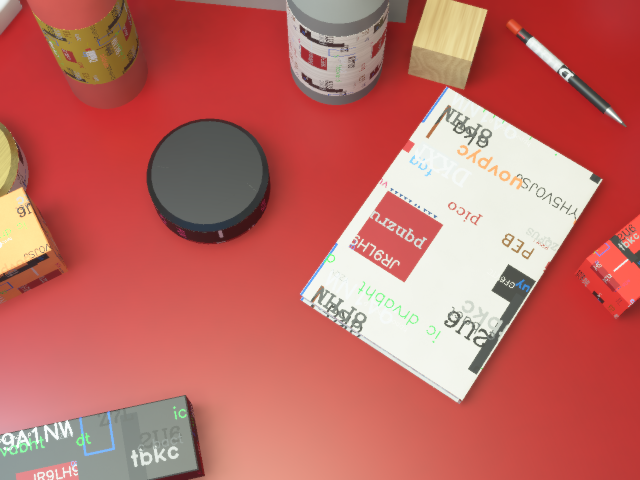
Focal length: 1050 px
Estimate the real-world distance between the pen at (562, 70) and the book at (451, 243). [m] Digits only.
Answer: 0.164
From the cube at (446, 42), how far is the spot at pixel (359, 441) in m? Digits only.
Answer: 0.286
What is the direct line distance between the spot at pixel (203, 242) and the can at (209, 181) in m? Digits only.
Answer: 0.045
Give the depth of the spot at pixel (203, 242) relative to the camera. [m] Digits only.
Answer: 0.736
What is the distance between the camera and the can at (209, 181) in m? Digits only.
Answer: 0.721
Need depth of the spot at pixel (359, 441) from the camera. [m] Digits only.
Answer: 0.699
